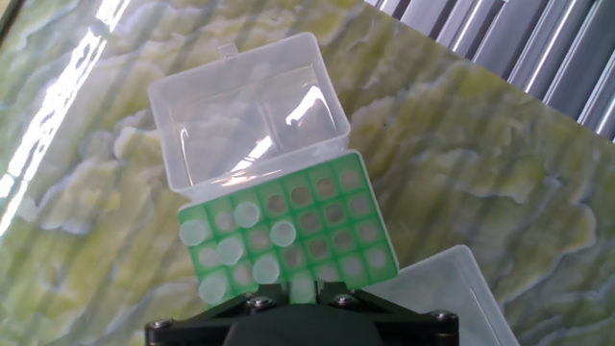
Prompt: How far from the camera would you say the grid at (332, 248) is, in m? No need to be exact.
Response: 0.27 meters

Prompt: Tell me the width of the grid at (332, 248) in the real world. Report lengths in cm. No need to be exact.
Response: 7 centimeters

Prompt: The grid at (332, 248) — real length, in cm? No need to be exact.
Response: 12 centimeters

